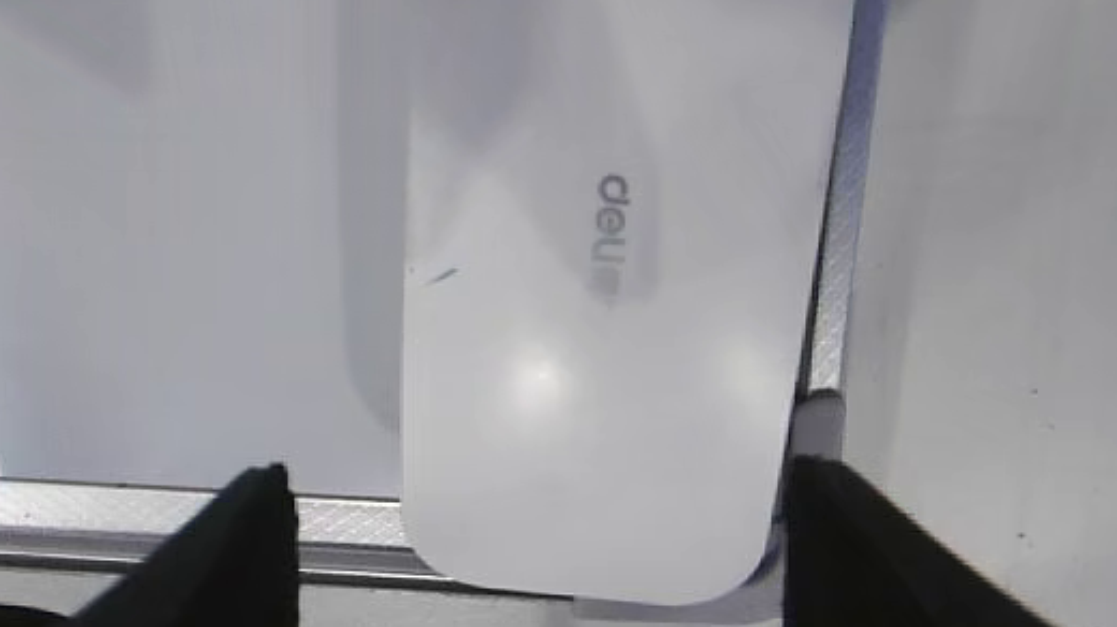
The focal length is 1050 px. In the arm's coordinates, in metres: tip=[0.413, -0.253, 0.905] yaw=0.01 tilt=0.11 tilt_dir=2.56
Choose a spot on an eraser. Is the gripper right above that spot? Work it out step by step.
Eraser: at (626, 243)
Going straight down, the gripper lands at: (553, 369)
Gap right in the picture: about 0.010 m
Gap up in the picture: about 0.021 m
Picture right, in the arm's axes = (cos(yaw), sin(yaw)) = (cos(0.01), sin(0.01)) = (1.000, 0.010)
Picture up, in the arm's axes = (-sin(yaw), cos(yaw)) = (-0.010, 1.000)
Move = gap right * picture right + gap up * picture up = 0.010 * (1.000, 0.010) + 0.021 * (-0.010, 1.000) = (0.010, 0.021) m
New position = tip + move = (0.413, -0.253) + (0.010, 0.021) = (0.423, -0.232) m
Length of the move = sqrt(0.010^2 + 0.021^2) = 0.023 m
Lined up (within 0.02 m)? 0.023 >= 0.02, so no
